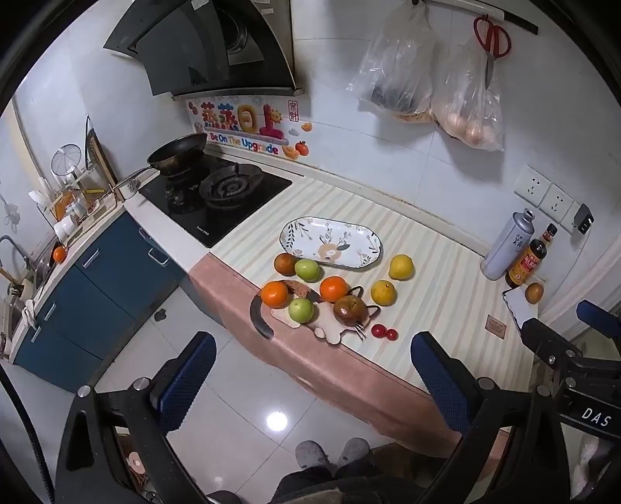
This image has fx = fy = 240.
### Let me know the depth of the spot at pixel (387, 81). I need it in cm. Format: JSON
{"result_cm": 37.1}

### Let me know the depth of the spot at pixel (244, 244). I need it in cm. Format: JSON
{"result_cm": 65.9}

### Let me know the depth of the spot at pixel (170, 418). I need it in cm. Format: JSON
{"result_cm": 6.5}

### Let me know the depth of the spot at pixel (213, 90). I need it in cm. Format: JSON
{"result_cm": 67.4}

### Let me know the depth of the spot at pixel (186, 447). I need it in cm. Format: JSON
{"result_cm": 82.9}

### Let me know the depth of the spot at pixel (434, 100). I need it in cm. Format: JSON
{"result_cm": 38.0}

